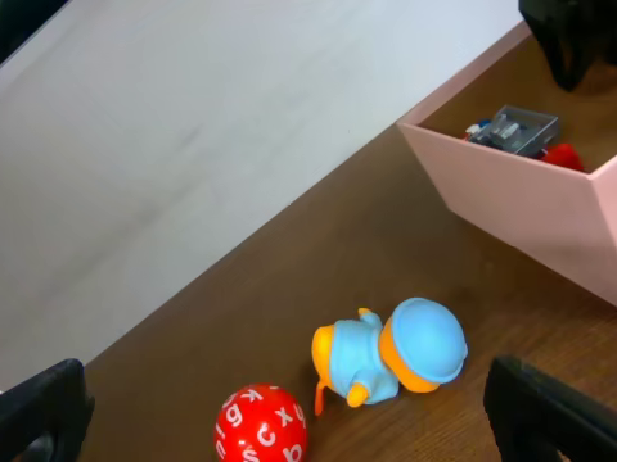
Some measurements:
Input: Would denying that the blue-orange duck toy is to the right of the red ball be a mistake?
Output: yes
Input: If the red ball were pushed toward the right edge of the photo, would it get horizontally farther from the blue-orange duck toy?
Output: no
